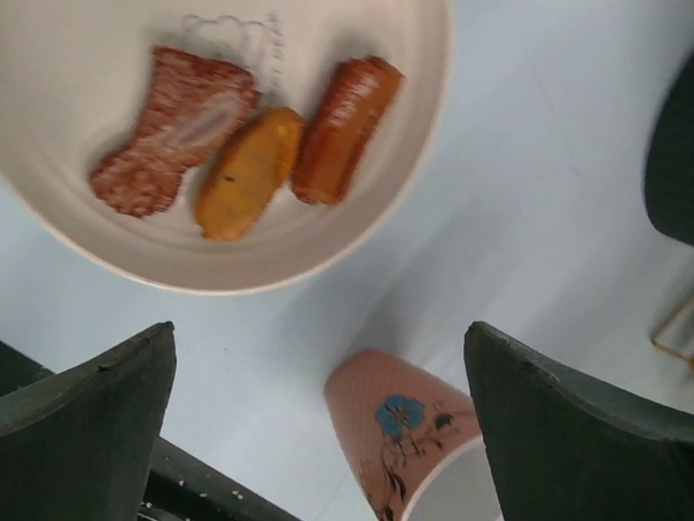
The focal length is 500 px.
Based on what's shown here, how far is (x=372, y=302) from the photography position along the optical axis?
305 millimetres

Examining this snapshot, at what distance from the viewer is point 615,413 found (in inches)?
3.08

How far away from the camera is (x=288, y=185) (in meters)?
0.241

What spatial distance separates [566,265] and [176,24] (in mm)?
324

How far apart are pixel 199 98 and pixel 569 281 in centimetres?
32.3

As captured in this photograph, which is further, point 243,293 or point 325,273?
point 325,273

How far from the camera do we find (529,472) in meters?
0.102

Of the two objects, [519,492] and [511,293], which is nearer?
[519,492]

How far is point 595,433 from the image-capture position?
0.256 feet

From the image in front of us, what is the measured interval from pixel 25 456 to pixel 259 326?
0.656 ft

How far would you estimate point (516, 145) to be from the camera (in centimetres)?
31.8

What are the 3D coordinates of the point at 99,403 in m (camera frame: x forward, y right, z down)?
(0.095, -0.049, 0.028)

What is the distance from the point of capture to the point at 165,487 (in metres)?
0.282

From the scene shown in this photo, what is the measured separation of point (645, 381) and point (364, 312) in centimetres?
39.8

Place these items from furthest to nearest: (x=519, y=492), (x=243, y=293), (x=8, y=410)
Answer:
1. (x=243, y=293)
2. (x=519, y=492)
3. (x=8, y=410)

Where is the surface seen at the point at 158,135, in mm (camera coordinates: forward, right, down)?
(197, -77, -51)

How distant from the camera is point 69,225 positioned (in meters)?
0.184

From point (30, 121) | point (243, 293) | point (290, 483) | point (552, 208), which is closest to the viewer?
point (30, 121)

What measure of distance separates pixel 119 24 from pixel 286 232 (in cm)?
11.3

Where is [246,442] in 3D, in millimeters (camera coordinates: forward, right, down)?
(296, -62, 111)

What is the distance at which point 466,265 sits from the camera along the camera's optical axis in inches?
13.14

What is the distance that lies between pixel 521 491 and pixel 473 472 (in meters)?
0.184

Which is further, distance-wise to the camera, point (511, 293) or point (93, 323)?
point (511, 293)
